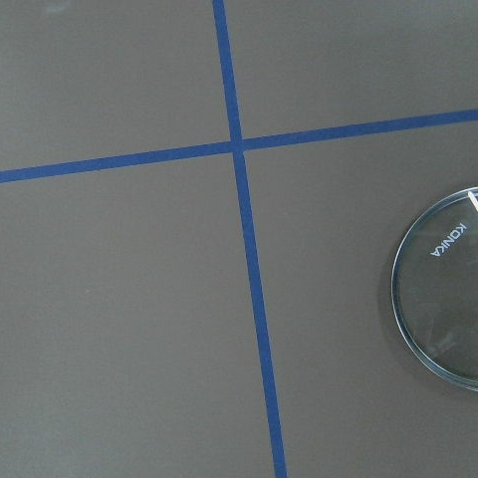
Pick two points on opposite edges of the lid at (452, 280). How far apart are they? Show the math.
Physical span: about 16.2 cm
Endpoints: (452, 193), (452, 382)
Apparent span = 382 - 193 = 189 px
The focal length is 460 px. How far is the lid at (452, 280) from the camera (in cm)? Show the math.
Depth = focal length * physical span / apparent span = 460 * 16.2 / 189 = 39.4 cm
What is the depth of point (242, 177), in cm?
41.1
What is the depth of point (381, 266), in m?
0.41
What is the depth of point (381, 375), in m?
0.40
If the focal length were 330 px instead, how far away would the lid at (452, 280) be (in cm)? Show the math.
Depth = focal length * physical span / apparent span = 330 * 16.2 / 189 = 28.3 cm
